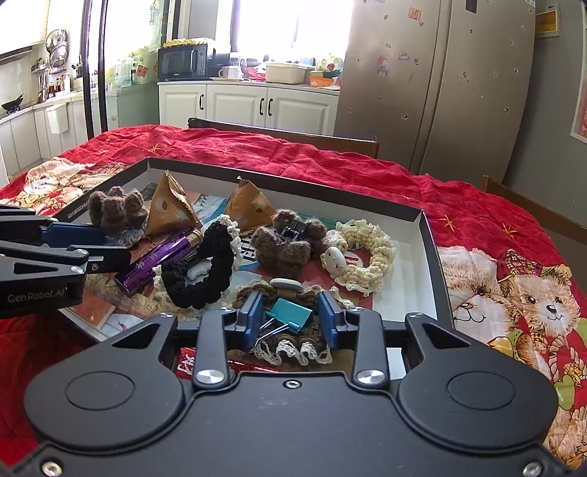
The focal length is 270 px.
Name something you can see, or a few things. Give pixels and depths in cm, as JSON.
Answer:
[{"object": "cream scrunchie", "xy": [367, 253], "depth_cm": 22.9}, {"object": "teal binder clip", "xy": [292, 312], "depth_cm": 16.2}, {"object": "black scrunchie", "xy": [202, 272], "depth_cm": 18.5}, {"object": "fridge", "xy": [440, 92], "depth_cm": 97.1}, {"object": "shallow black box", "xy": [429, 257], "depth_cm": 19.8}, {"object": "red teddy-bear quilt", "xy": [514, 286], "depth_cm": 21.1}]

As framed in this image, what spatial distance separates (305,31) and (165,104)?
1186 millimetres

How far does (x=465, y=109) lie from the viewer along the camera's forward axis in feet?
3.174

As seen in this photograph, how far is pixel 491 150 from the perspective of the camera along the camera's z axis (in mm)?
1015

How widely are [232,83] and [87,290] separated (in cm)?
172.8

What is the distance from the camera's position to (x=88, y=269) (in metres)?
0.135

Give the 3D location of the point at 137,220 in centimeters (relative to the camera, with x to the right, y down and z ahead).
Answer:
(-13.0, -0.8, 20.4)

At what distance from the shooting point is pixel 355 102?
1.122m

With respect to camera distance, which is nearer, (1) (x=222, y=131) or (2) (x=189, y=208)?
(2) (x=189, y=208)

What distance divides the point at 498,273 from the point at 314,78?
5.573ft

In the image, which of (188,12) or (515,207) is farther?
(188,12)

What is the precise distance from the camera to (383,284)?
20.5 cm

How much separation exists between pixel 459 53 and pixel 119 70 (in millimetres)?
2114

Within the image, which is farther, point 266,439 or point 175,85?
point 175,85

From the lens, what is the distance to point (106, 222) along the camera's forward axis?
0.602 feet

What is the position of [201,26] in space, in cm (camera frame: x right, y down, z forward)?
(-73.6, -167.5, 169.2)

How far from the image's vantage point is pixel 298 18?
1602mm

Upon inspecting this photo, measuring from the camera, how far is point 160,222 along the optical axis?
0.711ft
